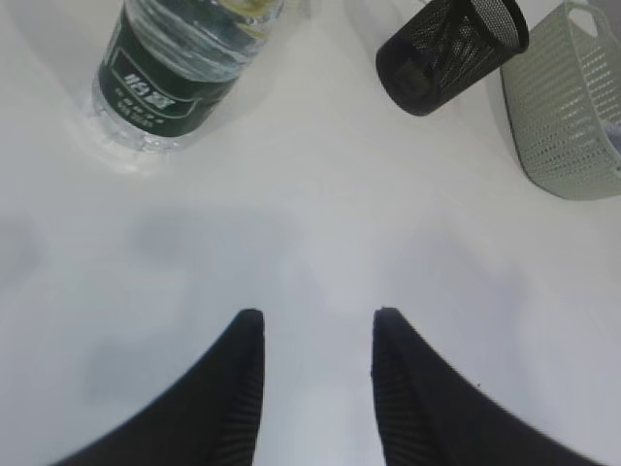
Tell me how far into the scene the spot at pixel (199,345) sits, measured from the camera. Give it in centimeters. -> 25.6cm
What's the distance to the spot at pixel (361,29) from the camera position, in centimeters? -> 45.8cm
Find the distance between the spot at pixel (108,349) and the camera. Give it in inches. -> 9.0in
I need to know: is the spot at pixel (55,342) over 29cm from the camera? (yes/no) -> no
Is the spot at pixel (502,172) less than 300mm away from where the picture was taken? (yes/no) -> no
